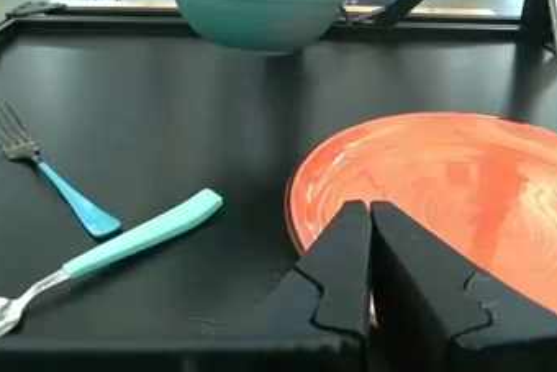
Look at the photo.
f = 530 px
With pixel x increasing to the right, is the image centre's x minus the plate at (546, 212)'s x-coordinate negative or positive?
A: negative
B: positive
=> A
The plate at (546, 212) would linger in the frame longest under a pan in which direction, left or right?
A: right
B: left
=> A
